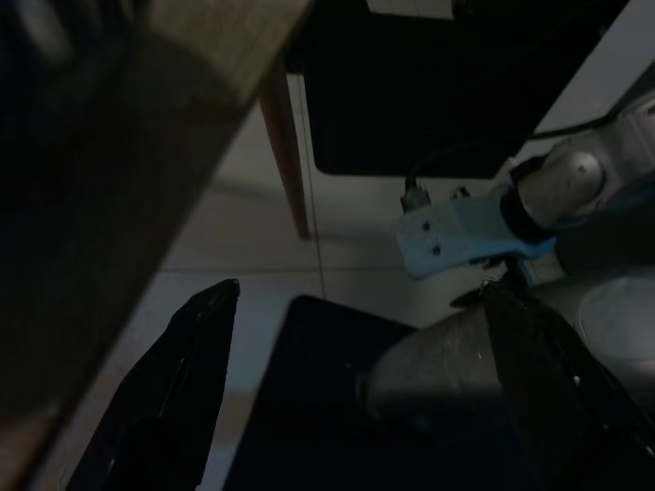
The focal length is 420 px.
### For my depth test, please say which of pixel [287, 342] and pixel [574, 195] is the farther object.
pixel [287, 342]

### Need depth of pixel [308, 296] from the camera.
100.5 centimeters

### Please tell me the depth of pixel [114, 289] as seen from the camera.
13.7 centimeters

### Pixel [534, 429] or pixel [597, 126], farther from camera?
pixel [597, 126]

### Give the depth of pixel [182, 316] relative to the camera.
9.0 centimeters

